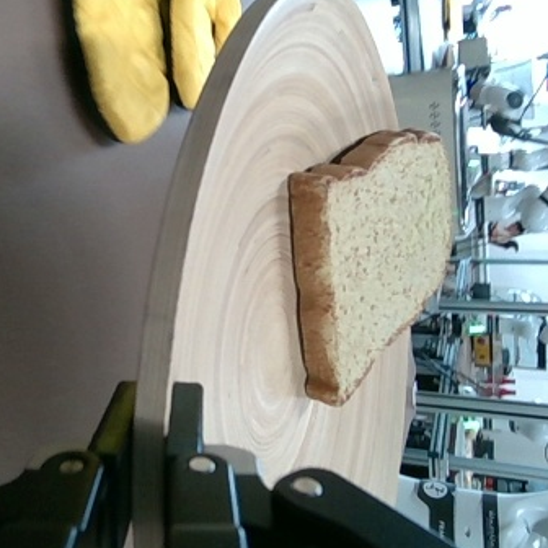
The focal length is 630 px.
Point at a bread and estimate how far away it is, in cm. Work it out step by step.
Position in the image: (372, 214)
Edge pixels: (367, 138), (379, 354)
Size in the image = √((379 - 367)² + (354 - 138)²) = 216 px
Actual size ≈ 10.2 cm
Depth = focal length · actual size / size in the image = 630 · 10.2 / 216 = 29.8 cm
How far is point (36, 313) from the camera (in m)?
0.345
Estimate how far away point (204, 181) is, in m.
0.154
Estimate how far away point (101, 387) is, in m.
0.398
